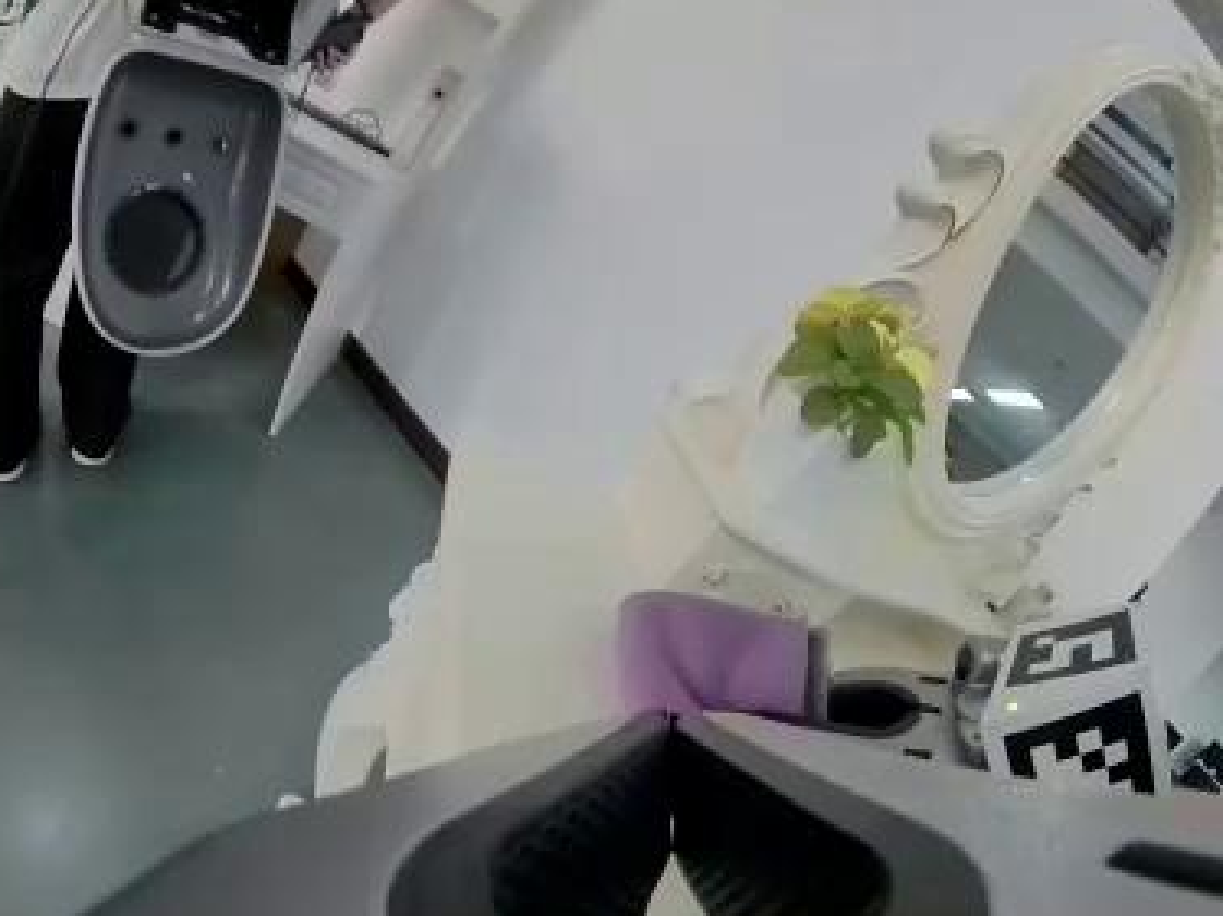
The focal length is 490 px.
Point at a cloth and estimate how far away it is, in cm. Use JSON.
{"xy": [721, 655], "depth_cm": 25.0}
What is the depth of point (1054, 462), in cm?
61.0
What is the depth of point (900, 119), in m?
1.01
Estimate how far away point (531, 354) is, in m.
1.40
